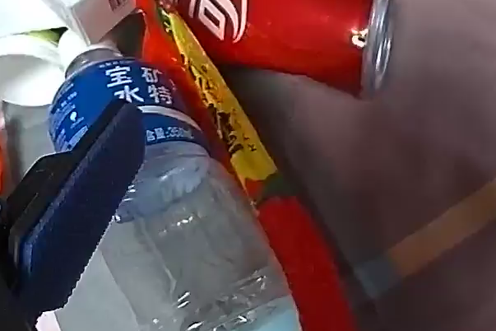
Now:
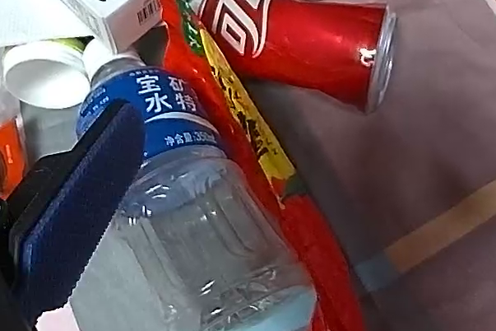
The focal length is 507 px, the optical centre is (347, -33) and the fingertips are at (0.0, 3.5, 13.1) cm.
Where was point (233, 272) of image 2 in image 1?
[212, 284]
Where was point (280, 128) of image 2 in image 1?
[267, 120]
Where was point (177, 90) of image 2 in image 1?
[150, 82]
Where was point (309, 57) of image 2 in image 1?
[296, 39]
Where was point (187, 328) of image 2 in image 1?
out of view
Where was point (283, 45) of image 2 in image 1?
[266, 28]
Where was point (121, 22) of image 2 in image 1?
[91, 10]
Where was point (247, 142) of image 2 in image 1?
[219, 138]
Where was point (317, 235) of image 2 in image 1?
[301, 242]
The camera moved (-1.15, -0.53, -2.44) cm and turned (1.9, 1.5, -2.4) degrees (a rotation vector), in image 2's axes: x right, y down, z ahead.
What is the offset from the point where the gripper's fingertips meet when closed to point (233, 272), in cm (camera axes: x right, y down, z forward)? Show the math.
Same point in image 1: (212, 284)
Lens distortion: too large to triangulate
Depth by eye ≈ 16.6 cm
Right of the camera ≈ -4.4 cm
Down from the camera ≈ 11.7 cm
From the fingertips = (right, down, depth) - fingertips = (-4.4, 11.7, 16.6) - (0.0, 3.5, 13.1) = (-4.4, 8.2, 3.5) cm
Between the fingers? no
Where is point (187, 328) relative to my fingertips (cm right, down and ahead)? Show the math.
Same point in image 1: out of view, so can't triangulate
Depth by eye ≈ 15.5 cm
Right of the camera ≈ -6.3 cm
Down from the camera ≈ 14.1 cm
From the fingertips = (right, down, depth) - fingertips = (-6.3, 14.1, 15.5) - (0.0, 3.5, 13.1) = (-6.3, 10.6, 2.4) cm
Between the fingers? no
